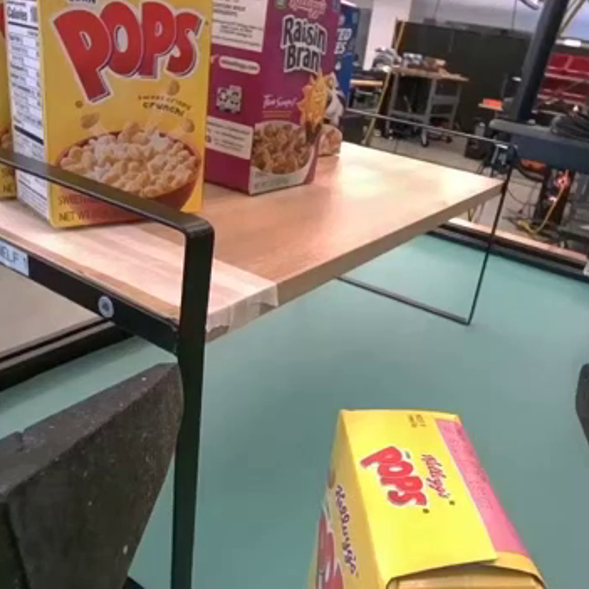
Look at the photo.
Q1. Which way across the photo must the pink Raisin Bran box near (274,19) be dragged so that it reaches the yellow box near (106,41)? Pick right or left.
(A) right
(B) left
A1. (B)

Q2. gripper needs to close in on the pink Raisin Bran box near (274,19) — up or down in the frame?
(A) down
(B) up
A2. (B)

